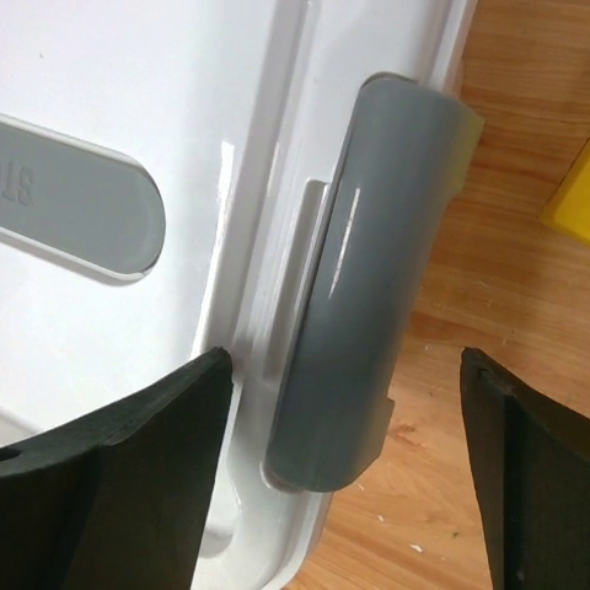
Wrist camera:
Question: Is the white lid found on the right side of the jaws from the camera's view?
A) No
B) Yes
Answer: A

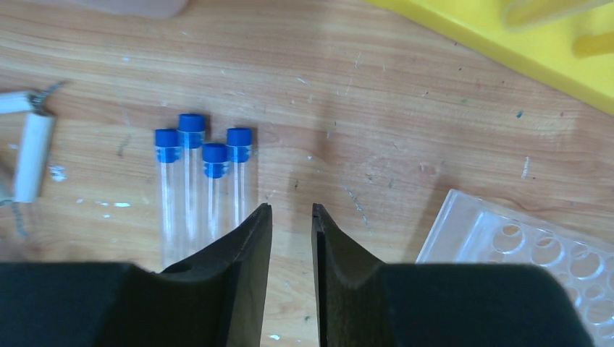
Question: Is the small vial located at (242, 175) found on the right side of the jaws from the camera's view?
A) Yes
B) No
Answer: B

